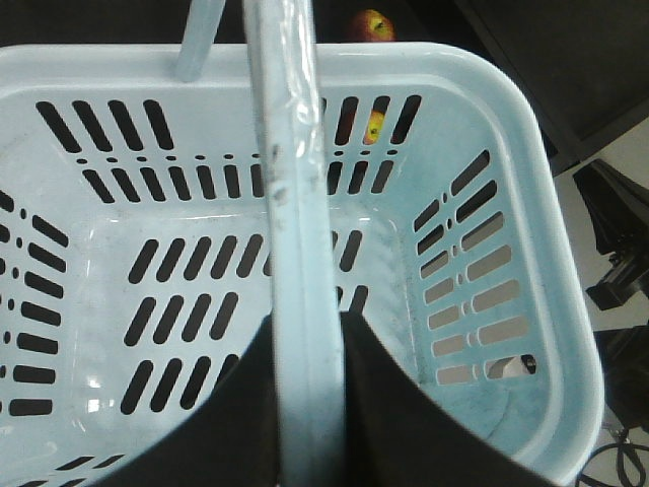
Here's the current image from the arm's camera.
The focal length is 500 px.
(1) How far is it from pixel column 65, row 105 over to pixel column 427, row 79 in cm? No need to be exact. Leave out the unit.
Solution: 17
(2) How far is it from pixel column 301, row 55 over to pixel column 322, row 245 in cm? No need to be exact. Leave out the unit.
Solution: 4
(3) How far is it from pixel column 548, row 75 over to pixel column 637, row 71 in cm? No need to be exact. Leave out the unit.
Solution: 22
(4) I'm trying to figure out if pixel column 637, row 71 or pixel column 65, row 105 is closer to the camera. Which?
Solution: pixel column 65, row 105
(5) Which sits further from the lens, pixel column 392, row 215 or pixel column 427, row 79?
Solution: pixel column 392, row 215
